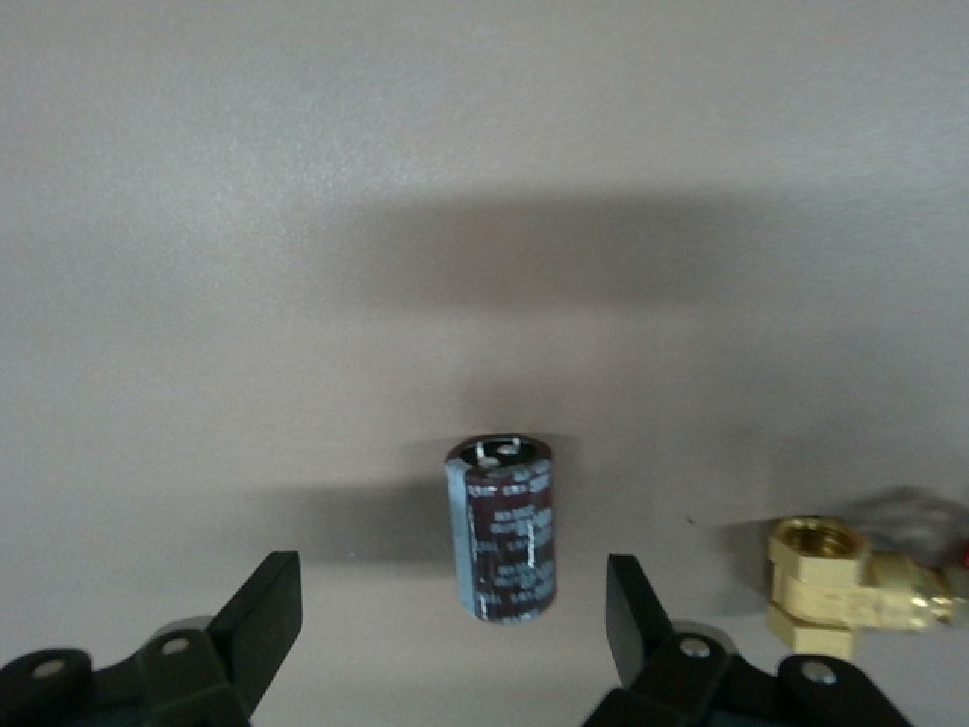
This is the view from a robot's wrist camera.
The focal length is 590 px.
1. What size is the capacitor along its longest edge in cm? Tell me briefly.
About 5.3cm.
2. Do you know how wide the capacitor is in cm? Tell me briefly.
Best guess: 2.9cm.
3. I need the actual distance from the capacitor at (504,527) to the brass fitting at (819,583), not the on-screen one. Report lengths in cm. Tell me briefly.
I get 9.3cm.
